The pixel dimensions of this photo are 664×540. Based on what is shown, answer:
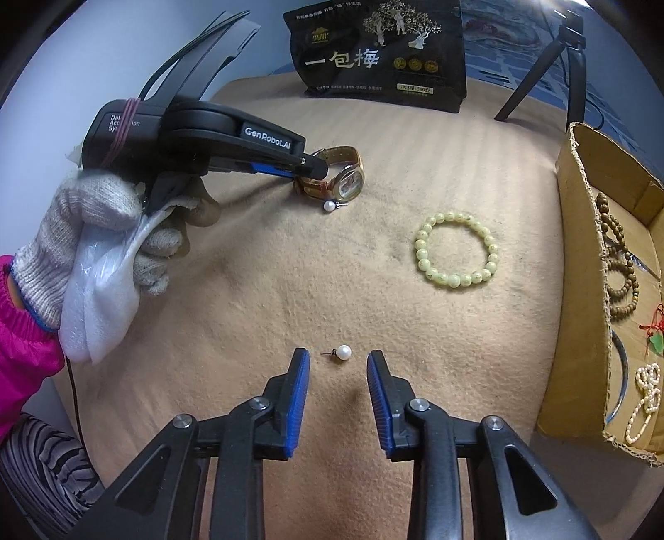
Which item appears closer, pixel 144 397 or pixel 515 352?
pixel 515 352

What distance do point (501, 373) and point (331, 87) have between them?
0.39m

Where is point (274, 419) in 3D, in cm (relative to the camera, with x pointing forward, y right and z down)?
(7.2, -1.9, 4.1)

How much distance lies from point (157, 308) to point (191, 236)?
0.08 metres

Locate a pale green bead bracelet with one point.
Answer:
(452, 280)

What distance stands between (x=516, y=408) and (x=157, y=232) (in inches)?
9.08

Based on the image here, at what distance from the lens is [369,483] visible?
11.0 cm

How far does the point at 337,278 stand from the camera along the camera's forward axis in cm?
16.9

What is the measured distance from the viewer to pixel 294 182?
0.674ft

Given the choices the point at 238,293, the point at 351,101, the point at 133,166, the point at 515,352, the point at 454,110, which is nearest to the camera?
the point at 133,166

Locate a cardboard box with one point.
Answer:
(581,249)

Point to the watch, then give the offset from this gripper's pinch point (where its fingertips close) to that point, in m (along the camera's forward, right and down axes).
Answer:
[351, 180], offset (0.060, 0.012, -0.122)

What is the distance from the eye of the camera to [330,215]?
194mm

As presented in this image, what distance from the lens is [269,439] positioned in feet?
0.21

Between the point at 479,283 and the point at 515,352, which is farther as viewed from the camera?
the point at 479,283

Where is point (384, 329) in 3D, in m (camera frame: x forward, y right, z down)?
(0.147, 0.030, 0.024)

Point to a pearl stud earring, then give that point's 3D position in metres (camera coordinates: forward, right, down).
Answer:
[344,353], at (0.142, 0.006, 0.037)

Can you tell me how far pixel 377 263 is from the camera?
0.548 feet

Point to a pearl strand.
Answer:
[647, 391]

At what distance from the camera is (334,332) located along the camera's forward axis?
153 millimetres

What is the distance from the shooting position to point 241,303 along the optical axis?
0.18 m

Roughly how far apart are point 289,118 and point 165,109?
0.26m
